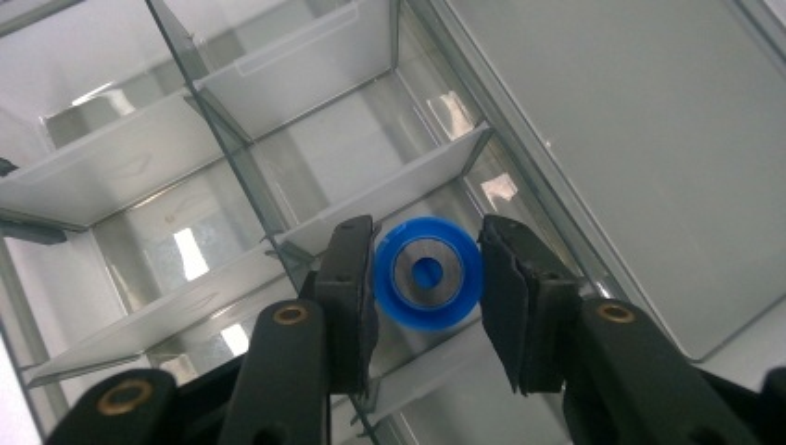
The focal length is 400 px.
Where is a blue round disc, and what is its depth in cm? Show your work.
Location: (427, 312)
Opposite edges: (427, 217), (427, 330)
Size in the image = 330 − 217 = 113 px
Real size ≈ 2.5 cm
Distance from the camera = focal length × real size ÷ size in the image = 400 × 2.5 ÷ 113 = 8.8 cm
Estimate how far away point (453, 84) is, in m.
0.152
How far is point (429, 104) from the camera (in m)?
0.150
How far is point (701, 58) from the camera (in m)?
0.154
